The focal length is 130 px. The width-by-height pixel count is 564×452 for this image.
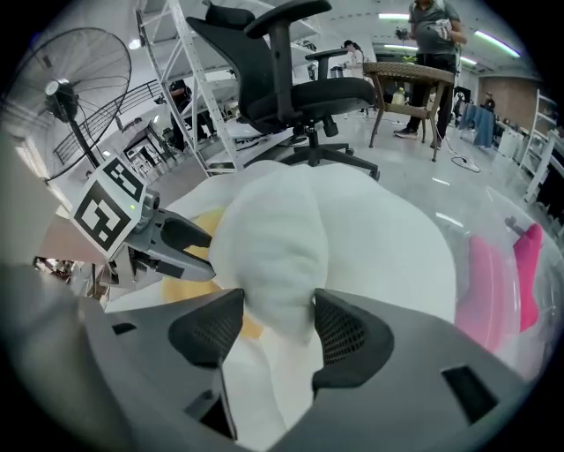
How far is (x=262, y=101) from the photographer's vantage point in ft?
1.382

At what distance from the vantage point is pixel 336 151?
2.164ft

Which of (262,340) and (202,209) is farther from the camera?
(202,209)

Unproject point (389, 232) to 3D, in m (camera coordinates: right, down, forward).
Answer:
(0.157, 0.012, 0.156)

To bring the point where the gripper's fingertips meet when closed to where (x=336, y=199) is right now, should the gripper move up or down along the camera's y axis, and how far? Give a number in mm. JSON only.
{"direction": "up", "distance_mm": 96}

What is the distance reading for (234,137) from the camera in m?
0.911

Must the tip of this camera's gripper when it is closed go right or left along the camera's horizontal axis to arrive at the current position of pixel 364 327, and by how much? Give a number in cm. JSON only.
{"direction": "right", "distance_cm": 4.5}

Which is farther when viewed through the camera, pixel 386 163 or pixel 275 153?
pixel 275 153

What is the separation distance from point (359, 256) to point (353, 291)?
45 mm

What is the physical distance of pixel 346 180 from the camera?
0.253 m

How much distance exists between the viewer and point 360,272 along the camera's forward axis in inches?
5.61

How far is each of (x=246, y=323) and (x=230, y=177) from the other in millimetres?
468

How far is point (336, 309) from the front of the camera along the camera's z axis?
0.067 metres

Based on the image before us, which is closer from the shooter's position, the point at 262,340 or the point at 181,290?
the point at 262,340

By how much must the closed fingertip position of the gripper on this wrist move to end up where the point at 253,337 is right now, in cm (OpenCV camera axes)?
(-3.7, 14.8, 8.7)

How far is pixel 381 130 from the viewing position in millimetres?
1257

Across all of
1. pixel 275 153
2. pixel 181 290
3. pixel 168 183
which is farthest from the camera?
pixel 275 153

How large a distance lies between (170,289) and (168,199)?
1147mm

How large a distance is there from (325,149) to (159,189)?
137.2cm

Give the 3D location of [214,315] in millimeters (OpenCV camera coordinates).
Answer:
(-37, 53, 65)

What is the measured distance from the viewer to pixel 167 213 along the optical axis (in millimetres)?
188

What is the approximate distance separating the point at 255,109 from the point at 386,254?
64.6 cm

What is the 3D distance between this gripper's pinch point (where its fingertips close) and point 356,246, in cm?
12.7

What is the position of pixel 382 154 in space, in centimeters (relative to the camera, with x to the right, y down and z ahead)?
(82.0, -53.9, 82.6)

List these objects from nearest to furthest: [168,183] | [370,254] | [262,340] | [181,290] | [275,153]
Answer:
[370,254]
[262,340]
[181,290]
[168,183]
[275,153]

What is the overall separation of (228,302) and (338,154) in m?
0.805

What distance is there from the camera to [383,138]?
1.068m
